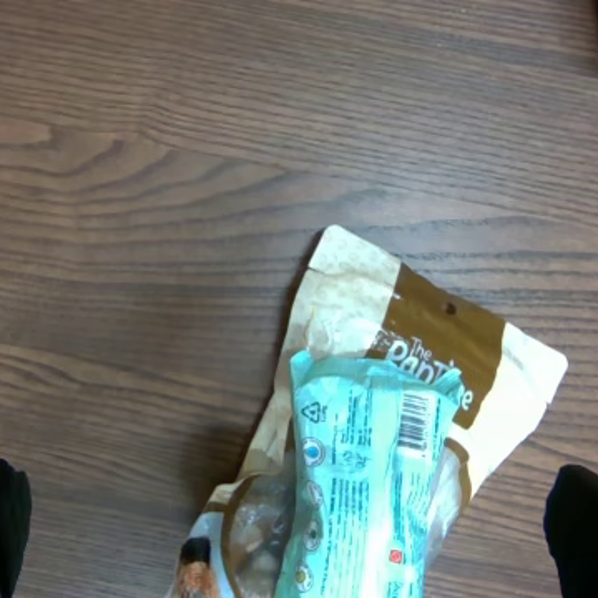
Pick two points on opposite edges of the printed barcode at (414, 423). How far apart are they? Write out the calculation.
Real size ≈ 2.4 cm
Edges: (411, 449), (418, 395)
Size in the image = √((418 - 411)² + (449 - 395)²) = 54 px
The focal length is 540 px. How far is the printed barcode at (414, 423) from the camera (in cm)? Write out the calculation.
Distance = focal length × real size / size in the image = 540 × 2.4 / 54 = 24.0 cm
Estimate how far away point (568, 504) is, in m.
0.089
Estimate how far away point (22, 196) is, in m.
0.297
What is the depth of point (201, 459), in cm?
29.8
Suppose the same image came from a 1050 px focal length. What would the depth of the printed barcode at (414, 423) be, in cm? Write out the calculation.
Distance = focal length × real size / size in the image = 1050 × 2.4 / 54 = 46.7 cm
